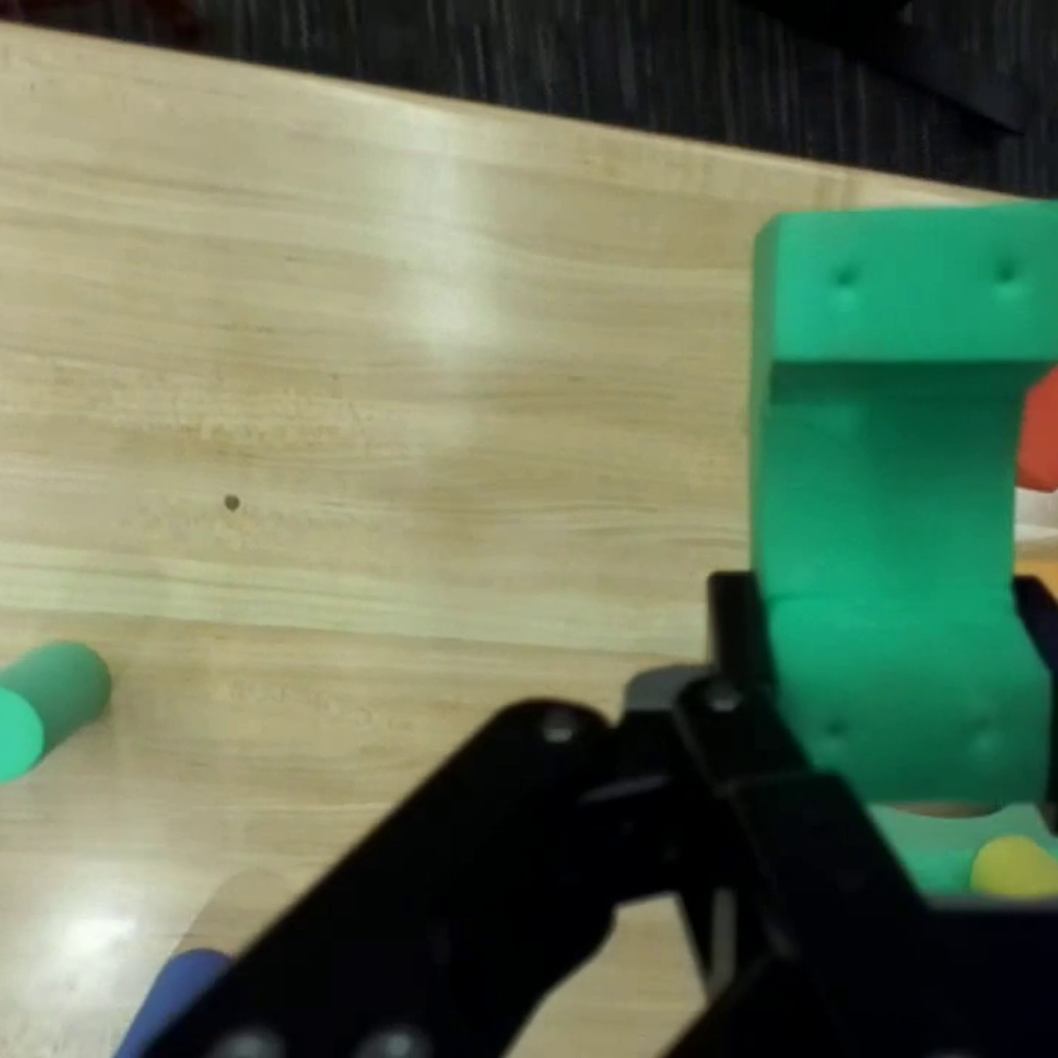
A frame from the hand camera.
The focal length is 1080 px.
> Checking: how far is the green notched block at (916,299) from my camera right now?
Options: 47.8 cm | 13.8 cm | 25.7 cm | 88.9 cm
13.8 cm
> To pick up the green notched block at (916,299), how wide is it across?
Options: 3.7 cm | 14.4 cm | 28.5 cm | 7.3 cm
3.7 cm
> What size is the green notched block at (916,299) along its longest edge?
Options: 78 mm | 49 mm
78 mm
